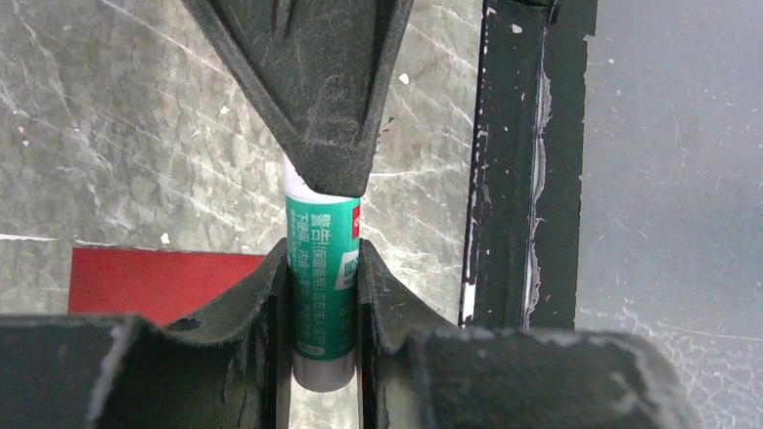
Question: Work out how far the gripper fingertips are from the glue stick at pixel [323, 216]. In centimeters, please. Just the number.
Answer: 4.6

